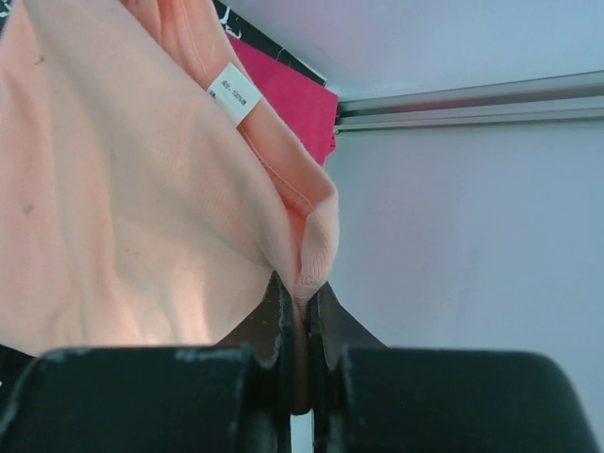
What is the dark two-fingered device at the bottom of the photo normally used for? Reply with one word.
Gripping

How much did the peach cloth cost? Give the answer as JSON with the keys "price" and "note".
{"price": null, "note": "The photo can't tell what the cloth cost."}

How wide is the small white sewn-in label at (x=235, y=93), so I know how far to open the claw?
Approximately 2 centimetres

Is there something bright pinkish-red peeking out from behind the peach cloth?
Yes, a bright pinkish-red piece shows behind the peach cloth.

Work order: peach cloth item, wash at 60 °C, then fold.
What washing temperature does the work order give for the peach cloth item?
The work order says to wash it at 60 °C.

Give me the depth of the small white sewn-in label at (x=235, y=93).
Approximately 15 centimetres

